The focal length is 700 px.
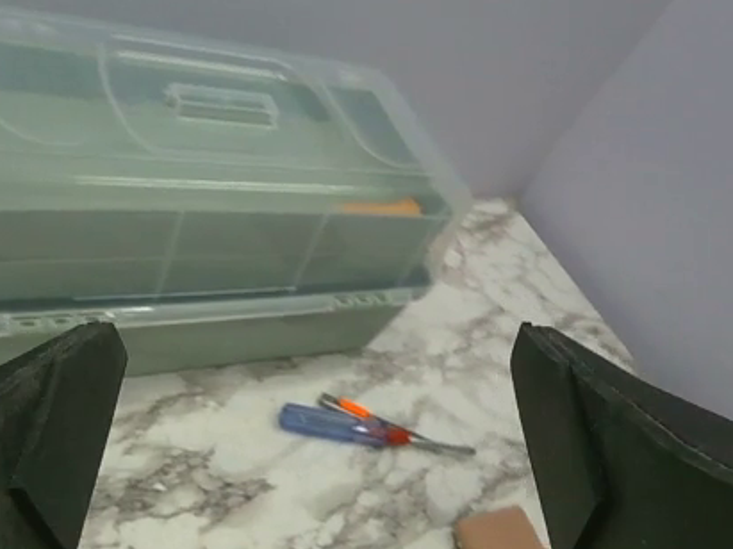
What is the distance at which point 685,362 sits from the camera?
0.895 m

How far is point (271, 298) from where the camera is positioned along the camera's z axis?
536 mm

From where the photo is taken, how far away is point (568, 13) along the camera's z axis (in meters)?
0.810

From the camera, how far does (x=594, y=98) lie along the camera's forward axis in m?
0.974

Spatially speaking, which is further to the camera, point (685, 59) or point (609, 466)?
point (685, 59)

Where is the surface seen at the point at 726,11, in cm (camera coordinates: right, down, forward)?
(42.9, -31.3, 82.8)

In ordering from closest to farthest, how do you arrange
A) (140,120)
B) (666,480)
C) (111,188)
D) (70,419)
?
(666,480) < (70,419) < (111,188) < (140,120)

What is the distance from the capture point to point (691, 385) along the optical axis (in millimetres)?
890

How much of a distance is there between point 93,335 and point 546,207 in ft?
3.201

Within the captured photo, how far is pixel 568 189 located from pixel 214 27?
60.1cm

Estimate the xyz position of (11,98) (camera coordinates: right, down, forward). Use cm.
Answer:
(-22.3, -11.0, 42.7)

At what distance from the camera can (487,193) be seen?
103.9cm

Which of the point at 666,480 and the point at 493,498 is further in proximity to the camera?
the point at 493,498

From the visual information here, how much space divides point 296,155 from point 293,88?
0.309ft

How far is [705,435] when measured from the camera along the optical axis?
0.088 metres

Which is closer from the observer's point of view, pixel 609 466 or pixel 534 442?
pixel 609 466

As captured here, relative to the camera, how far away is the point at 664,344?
0.915 m

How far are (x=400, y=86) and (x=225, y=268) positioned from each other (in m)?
0.375

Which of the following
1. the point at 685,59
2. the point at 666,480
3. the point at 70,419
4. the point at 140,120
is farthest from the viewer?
the point at 685,59

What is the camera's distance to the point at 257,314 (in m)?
0.530

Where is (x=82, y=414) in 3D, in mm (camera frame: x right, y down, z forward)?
(-53, 26, 130)

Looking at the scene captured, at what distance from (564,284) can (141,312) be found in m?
0.651

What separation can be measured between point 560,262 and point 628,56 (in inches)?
11.54
